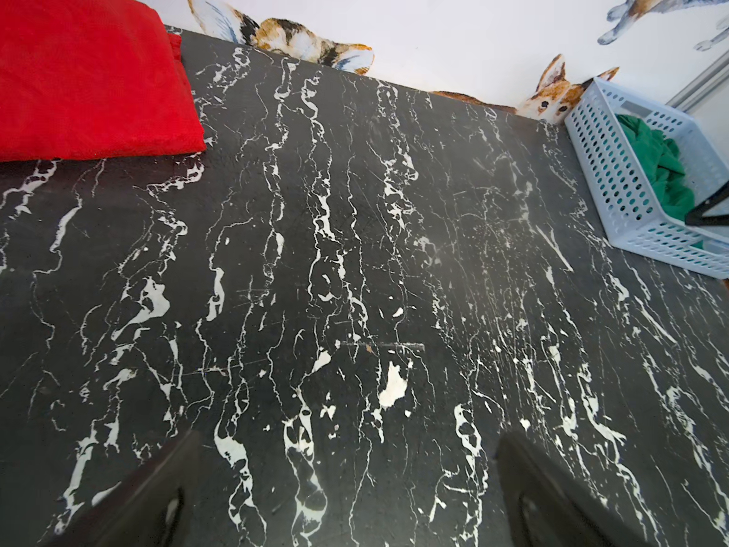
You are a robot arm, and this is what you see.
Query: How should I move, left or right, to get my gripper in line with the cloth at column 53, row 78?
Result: Left
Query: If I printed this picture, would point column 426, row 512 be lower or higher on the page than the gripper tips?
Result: Lower
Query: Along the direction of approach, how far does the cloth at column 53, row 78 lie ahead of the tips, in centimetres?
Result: 28.1 centimeters
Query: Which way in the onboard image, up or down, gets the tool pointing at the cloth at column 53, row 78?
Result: Up
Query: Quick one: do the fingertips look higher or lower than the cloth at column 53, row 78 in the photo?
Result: Lower
